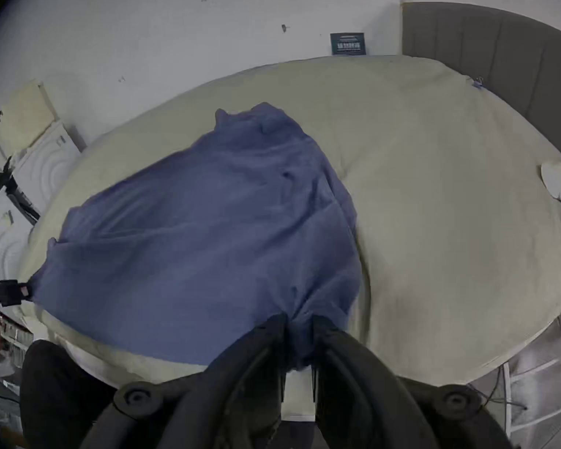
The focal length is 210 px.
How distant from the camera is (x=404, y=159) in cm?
22.6

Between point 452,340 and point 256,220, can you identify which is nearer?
point 452,340

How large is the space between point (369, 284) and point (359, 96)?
378mm

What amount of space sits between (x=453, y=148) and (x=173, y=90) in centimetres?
130.6

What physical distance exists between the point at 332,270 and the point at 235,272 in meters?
0.09

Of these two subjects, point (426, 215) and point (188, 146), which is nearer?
point (426, 215)

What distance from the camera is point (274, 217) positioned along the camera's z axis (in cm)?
20.4

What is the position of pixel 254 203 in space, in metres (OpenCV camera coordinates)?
(-0.028, -0.022, 0.222)

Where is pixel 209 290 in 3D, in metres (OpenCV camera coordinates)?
(-0.067, 0.061, 0.182)

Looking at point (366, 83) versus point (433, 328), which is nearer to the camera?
point (433, 328)

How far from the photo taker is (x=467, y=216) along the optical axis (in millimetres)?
161

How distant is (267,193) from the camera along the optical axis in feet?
0.74

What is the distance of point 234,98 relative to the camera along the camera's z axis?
521 millimetres

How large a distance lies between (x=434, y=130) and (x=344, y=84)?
26.7 cm

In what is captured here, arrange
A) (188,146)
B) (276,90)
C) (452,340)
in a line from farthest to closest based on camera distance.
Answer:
(276,90)
(188,146)
(452,340)

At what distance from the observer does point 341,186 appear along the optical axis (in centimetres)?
21.5

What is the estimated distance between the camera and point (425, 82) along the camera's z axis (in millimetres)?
352

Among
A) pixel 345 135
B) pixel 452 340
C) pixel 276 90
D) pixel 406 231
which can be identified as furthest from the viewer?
pixel 276 90

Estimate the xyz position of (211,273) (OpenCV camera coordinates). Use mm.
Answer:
(-67, 47, 191)

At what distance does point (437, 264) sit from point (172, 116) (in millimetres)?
782

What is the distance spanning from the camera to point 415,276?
15.1 centimetres

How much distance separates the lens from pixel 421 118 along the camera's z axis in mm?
267

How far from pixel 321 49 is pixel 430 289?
45.60 inches
